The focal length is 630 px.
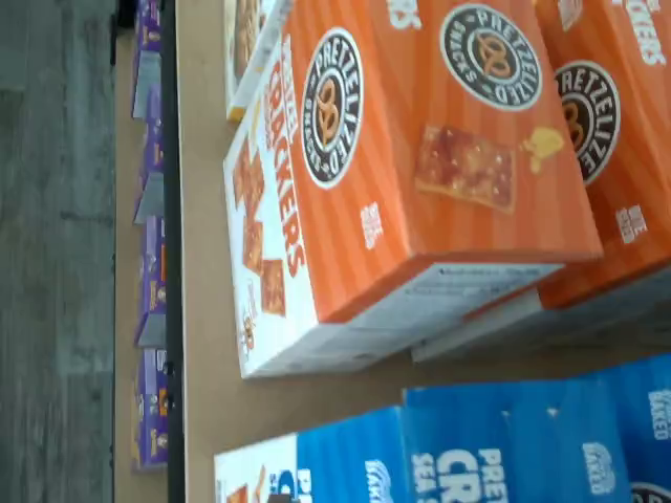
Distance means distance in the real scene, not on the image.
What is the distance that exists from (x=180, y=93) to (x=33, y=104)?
0.864 m

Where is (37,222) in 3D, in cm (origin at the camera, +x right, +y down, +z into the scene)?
(-51.1, -6.7, 106.0)

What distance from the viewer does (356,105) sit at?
21.0 cm

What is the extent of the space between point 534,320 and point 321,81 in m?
0.160

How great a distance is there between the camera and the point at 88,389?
100.0 centimetres

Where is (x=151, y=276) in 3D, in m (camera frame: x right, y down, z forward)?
(-0.252, 0.017, 0.827)

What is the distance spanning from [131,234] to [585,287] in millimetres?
906

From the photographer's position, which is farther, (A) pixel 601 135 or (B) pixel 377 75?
(A) pixel 601 135

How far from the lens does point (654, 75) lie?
0.243 metres

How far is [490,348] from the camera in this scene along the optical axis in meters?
0.386

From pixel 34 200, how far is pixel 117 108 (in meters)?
0.214

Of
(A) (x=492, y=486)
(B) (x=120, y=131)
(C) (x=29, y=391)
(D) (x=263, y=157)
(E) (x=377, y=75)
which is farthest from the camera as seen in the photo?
(B) (x=120, y=131)

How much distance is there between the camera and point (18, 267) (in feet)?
3.362

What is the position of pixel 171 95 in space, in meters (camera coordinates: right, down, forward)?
(-0.121, -0.117, 0.445)

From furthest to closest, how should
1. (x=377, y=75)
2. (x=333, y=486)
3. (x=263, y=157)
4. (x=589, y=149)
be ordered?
(x=263, y=157), (x=589, y=149), (x=377, y=75), (x=333, y=486)

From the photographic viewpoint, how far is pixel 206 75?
0.423 metres

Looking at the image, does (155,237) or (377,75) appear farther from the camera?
(155,237)

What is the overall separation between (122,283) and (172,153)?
0.642 m

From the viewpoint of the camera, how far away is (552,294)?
0.939ft

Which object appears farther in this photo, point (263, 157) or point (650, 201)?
point (263, 157)

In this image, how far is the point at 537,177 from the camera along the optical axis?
0.202m

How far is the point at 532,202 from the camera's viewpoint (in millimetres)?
198
